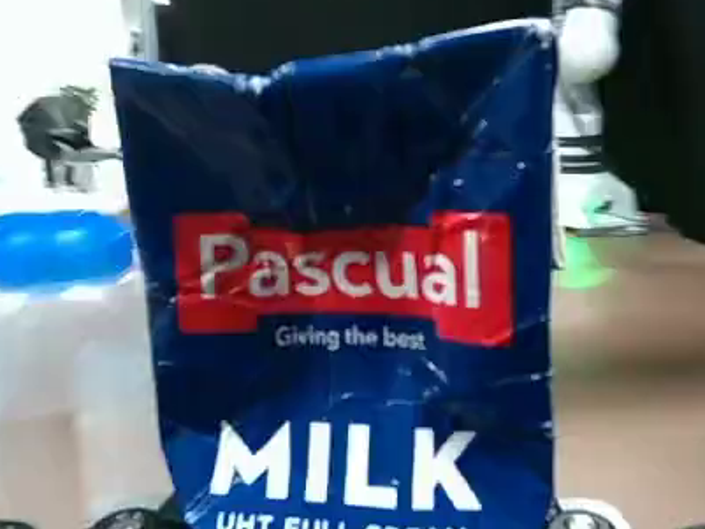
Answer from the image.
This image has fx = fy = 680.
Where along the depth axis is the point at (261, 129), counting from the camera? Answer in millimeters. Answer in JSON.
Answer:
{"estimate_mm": 103}
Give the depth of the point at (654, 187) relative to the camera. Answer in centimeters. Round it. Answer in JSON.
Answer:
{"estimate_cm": 129}
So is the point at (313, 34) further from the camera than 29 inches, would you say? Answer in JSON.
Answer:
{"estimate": true}
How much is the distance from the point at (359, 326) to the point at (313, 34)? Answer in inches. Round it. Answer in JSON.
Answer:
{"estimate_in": 69}
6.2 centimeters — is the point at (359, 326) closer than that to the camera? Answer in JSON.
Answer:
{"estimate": false}
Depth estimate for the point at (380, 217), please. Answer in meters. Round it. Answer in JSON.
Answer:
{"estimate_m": 0.10}
